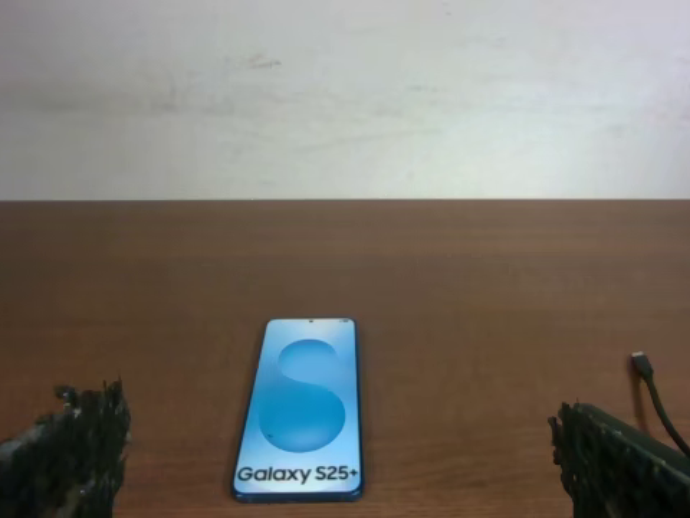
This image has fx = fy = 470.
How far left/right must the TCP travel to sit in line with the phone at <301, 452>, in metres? Left: 0.030 metres
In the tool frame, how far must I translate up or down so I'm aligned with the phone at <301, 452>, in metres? Down: 0.153 metres
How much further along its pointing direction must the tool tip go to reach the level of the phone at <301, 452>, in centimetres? 12.8 centimetres
